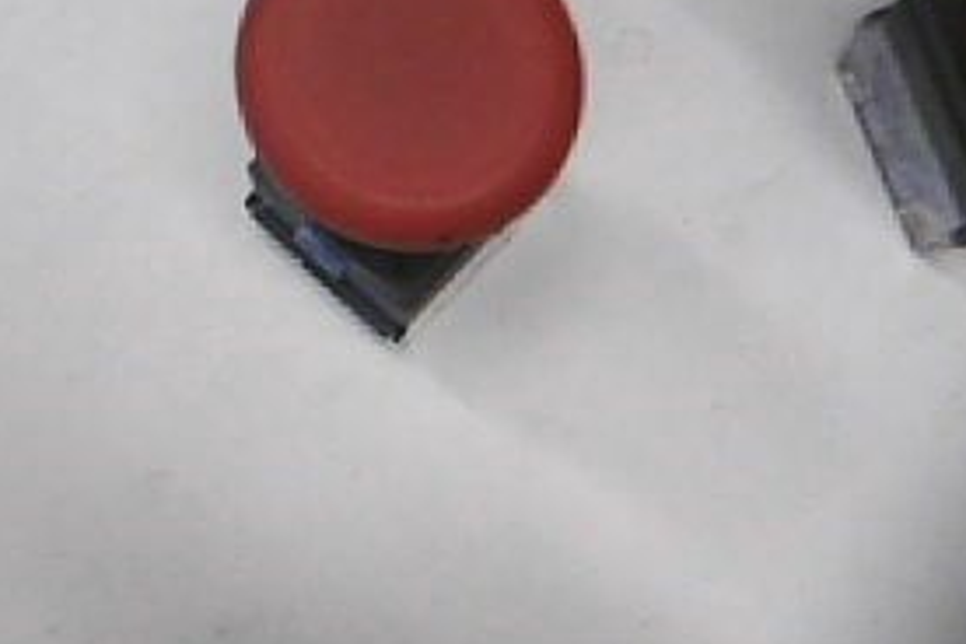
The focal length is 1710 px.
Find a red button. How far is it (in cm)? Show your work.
Location: (407, 43)
Edges: (239, 78), (582, 78)
Span in pixels = 582 − 239 = 343 px
Real span ≈ 3.7 cm
Depth = focal length × real span ÷ span in pixels = 1710 × 3.7 ÷ 343 = 18.4 cm
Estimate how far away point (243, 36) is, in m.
0.187
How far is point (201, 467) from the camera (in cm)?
25.6
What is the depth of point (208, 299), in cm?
25.7
